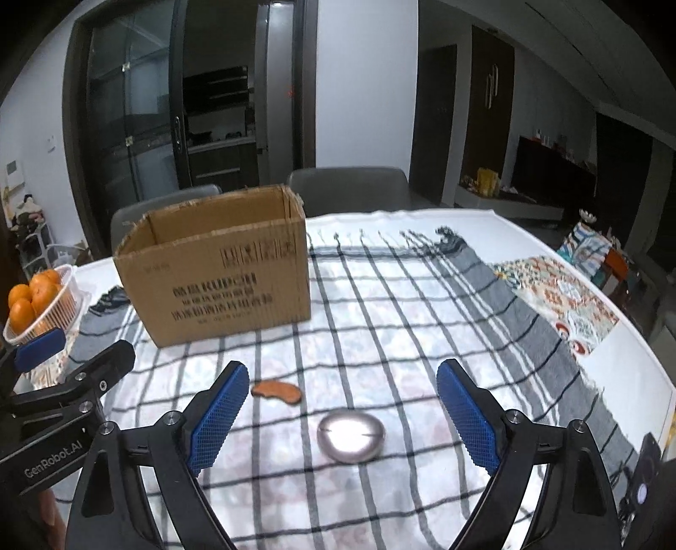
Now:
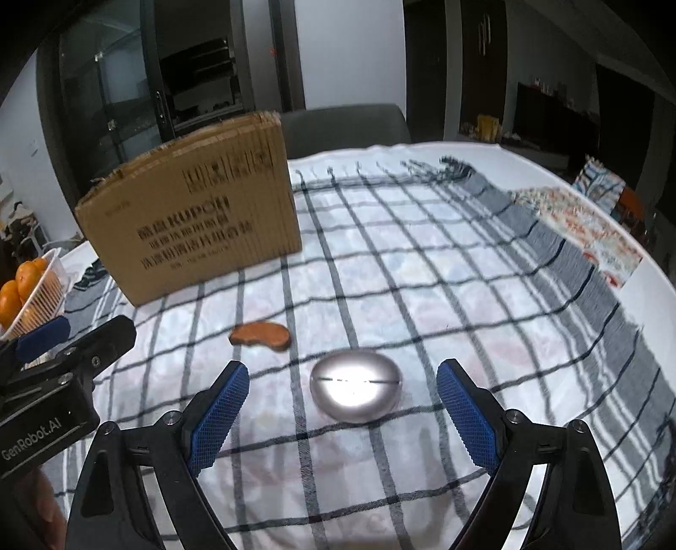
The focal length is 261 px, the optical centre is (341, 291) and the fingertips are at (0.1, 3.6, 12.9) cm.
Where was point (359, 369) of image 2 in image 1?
[353, 424]
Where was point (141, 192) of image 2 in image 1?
[180, 259]
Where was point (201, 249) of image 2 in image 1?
[227, 311]
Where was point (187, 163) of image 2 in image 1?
[224, 244]
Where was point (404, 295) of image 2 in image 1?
[392, 367]
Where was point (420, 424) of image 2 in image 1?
[396, 465]
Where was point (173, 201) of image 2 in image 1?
[208, 271]
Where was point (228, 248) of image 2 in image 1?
[250, 313]
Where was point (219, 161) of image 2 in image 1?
[251, 245]
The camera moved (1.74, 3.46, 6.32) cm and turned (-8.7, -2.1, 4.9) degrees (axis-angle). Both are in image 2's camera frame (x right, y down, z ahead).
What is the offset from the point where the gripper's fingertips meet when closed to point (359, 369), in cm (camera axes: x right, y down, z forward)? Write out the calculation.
In image 1: (353, 424)
Lens distortion: too large to triangulate
Depth ≈ 16.6 cm
Right of the camera = (x - centre x) * depth / focal length = (359 - 341) * 16.6 / 261 = 1.1 cm
Down from the camera = (y - centre y) * depth / focal length = (369 - 291) * 16.6 / 261 = 5.0 cm
From the fingertips = (right, down, depth) - fingertips = (1.1, 5.0, 16.6) - (0.1, 3.6, 12.9) = (1.0, 1.4, 3.7) cm
Between the fingers? no
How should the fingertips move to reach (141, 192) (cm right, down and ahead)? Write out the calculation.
In image 1: (180, 259)
Lens distortion: too large to triangulate
Depth ≈ 17.3 cm
Right of the camera ≈ -18.3 cm
Down from the camera ≈ -9.0 cm
From the fingertips = (right, down, depth) - fingertips = (-18.3, -9.0, 17.3) - (0.1, 3.6, 12.9) = (-18.4, -12.6, 4.4) cm
Between the fingers? no
